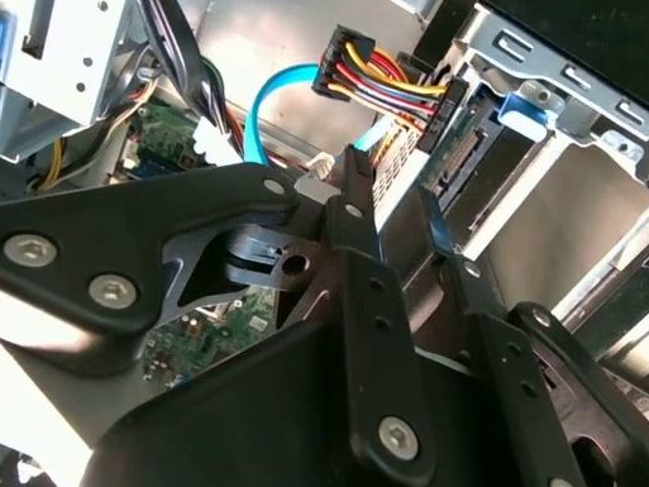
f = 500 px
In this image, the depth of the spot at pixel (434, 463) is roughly 64 millimeters.
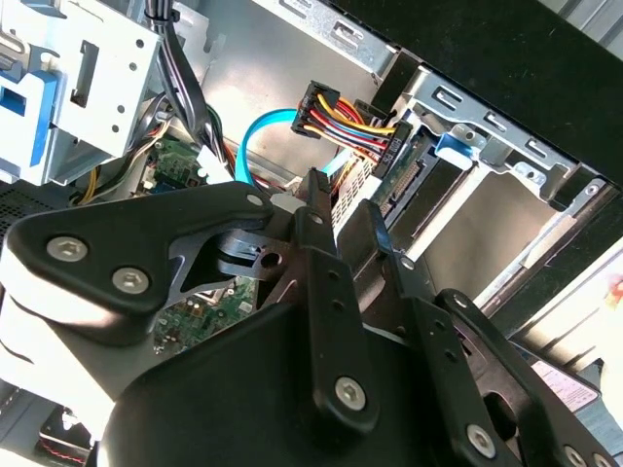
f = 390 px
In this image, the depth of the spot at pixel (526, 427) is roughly 86 millimeters.
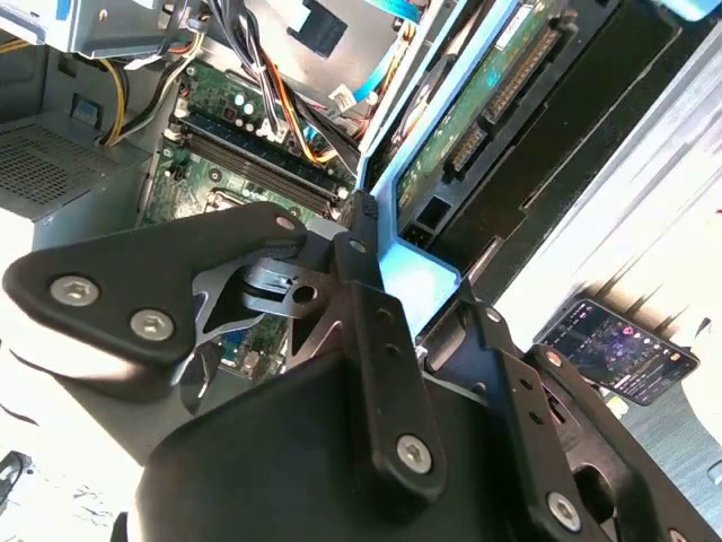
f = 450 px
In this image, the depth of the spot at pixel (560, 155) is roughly 115 millimeters.
